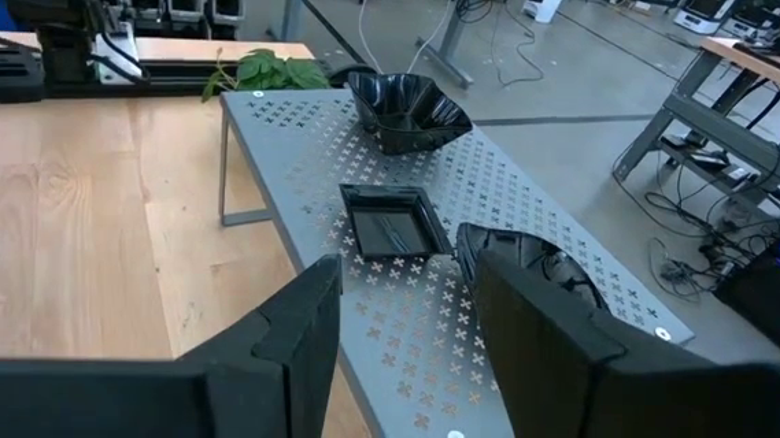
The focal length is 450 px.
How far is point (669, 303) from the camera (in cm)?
183.6
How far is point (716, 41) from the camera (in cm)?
202.6
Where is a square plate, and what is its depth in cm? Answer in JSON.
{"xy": [394, 219], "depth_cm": 29.8}
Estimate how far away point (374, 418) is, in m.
0.204
